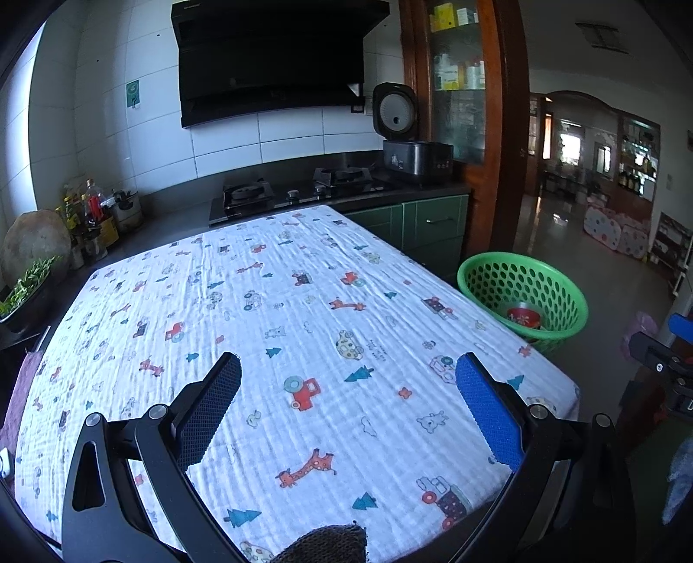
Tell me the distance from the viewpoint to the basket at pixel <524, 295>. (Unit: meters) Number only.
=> 0.519
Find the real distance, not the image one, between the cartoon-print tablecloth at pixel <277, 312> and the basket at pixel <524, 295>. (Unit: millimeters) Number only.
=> 528
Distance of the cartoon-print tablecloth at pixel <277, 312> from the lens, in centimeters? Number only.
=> 36.0
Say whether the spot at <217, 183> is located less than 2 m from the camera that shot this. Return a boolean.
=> true
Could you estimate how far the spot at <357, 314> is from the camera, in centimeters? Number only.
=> 35.0
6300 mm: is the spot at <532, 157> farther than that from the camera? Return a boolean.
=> false
